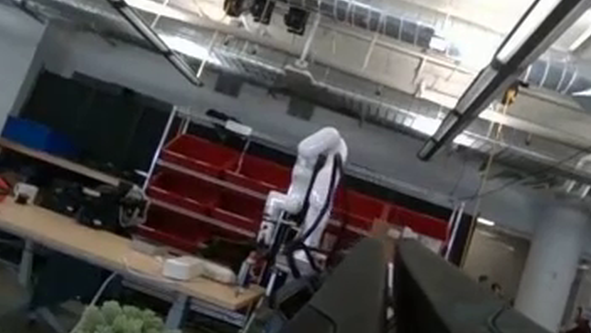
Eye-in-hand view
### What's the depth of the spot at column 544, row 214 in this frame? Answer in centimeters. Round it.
482

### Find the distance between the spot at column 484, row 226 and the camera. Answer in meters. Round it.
4.81

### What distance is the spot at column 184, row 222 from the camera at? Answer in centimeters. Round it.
447

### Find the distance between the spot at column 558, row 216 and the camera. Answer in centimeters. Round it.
480

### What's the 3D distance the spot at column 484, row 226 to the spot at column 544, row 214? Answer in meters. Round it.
0.59

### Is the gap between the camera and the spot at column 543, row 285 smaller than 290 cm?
No.

